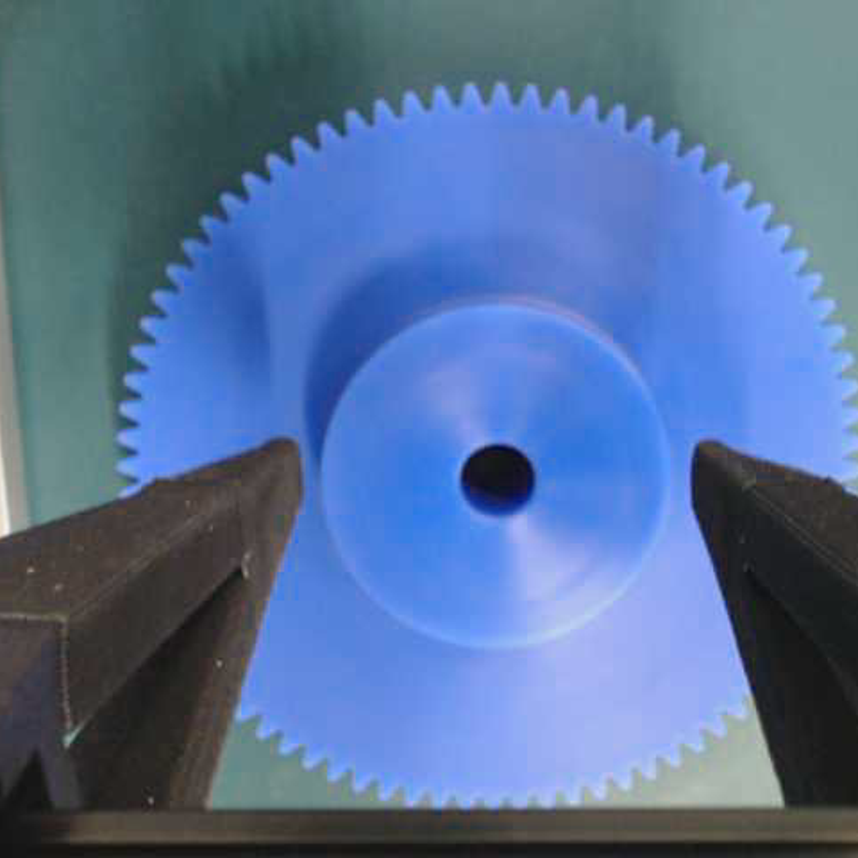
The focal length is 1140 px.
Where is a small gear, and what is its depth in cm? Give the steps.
Location: (494, 447)
Edge pixels: (347, 117), (657, 761)
Size in pixels = √((657 − 347)² + (761 − 117)²) = 715 px
Real size ≈ 11.7 cm
Distance = focal length × real size ÷ size in pixels = 1140 × 11.7 ÷ 715 = 18.7 cm
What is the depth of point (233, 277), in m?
0.177
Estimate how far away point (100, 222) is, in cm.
18.3
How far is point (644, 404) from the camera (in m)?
0.180
